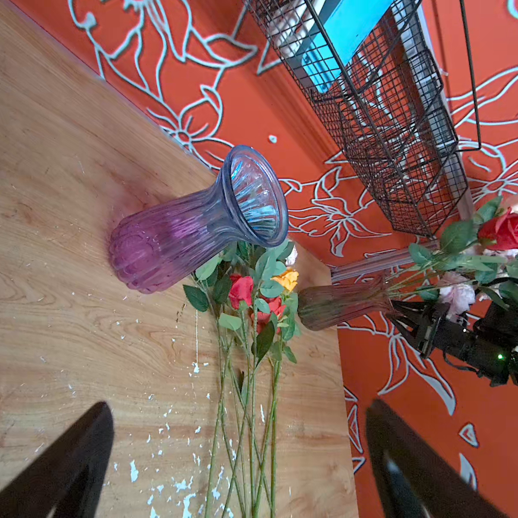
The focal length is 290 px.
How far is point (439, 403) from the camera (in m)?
0.72
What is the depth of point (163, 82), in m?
0.48
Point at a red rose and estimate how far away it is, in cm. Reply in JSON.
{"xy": [508, 231], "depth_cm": 39.1}
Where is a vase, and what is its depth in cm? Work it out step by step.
Position in the image: (166, 240)
Endpoints: (123, 281), (278, 181)
Apparent size = √((278 − 123)² + (281 − 181)²) = 184 px
Actual size ≈ 22.2 cm
Distance from the camera = focal length × actual size / apparent size = 290 × 22.2 / 184 = 35.0 cm
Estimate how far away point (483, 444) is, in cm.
64.8
